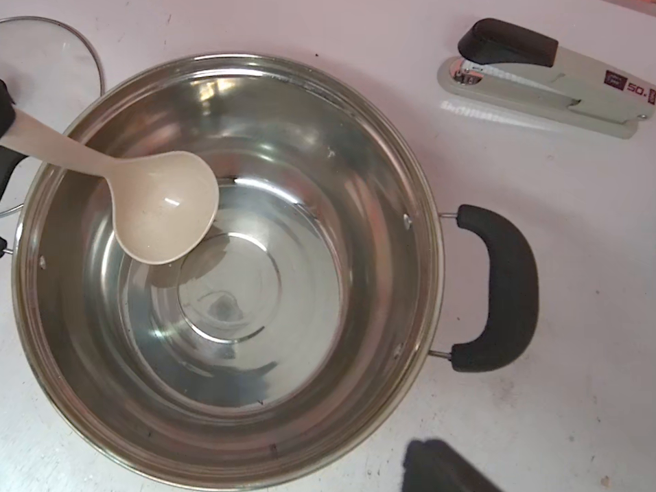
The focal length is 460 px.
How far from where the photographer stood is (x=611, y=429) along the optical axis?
0.39 metres

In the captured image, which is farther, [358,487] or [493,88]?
[493,88]

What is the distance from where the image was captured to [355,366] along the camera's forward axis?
30.6cm

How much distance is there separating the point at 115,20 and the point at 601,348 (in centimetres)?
52.4

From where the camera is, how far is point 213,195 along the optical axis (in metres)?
0.37

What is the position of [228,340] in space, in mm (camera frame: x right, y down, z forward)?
(-82, 71, 373)

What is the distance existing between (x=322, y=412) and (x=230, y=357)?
111mm

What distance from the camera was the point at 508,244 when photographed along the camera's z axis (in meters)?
0.29

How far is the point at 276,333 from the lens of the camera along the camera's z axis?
379mm

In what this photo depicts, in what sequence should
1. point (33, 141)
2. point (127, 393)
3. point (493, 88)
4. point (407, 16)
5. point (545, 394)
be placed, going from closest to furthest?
point (33, 141), point (127, 393), point (545, 394), point (493, 88), point (407, 16)

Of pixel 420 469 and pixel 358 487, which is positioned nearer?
pixel 420 469

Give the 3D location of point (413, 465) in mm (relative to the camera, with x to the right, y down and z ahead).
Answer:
(15, 41, 106)

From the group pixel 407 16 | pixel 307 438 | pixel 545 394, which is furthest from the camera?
pixel 407 16

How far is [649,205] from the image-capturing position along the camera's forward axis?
0.45 metres

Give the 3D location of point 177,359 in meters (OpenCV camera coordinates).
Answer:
(-0.121, 0.086, 0.361)

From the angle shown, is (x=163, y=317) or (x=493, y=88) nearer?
(x=163, y=317)

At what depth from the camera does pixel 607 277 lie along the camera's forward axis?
1.406ft

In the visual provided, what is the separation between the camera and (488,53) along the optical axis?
0.43 m

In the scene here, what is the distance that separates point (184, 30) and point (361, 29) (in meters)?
0.19

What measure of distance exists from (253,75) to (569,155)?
0.926 feet

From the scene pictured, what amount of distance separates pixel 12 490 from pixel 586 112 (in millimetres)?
545

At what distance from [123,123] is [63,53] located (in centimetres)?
21.0

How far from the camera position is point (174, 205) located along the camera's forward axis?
1.178ft
